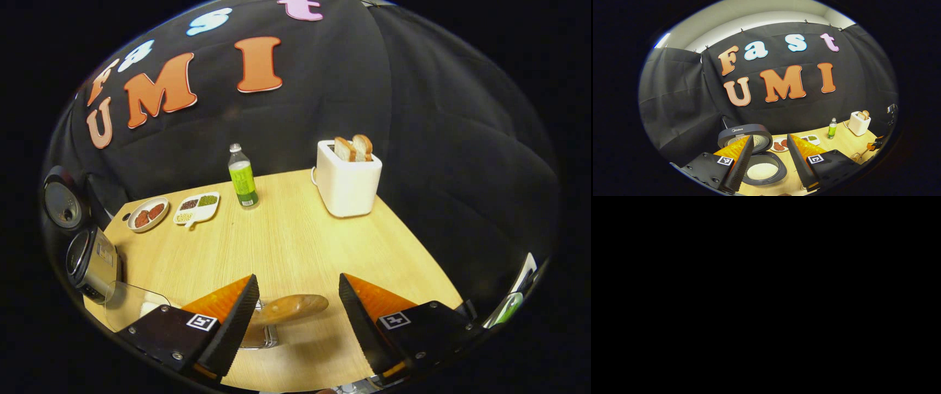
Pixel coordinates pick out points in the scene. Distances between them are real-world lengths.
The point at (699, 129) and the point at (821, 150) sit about 94.4 cm from each other.
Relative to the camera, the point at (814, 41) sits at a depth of 59.3 cm.
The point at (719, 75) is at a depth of 91.2 cm.
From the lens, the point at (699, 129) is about 61.0 cm away.
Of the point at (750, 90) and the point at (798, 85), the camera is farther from the point at (750, 90).
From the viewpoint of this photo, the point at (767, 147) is 35.8 cm away.
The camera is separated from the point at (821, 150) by 7.5 cm.
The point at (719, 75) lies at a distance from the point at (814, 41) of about 115.6 cm.
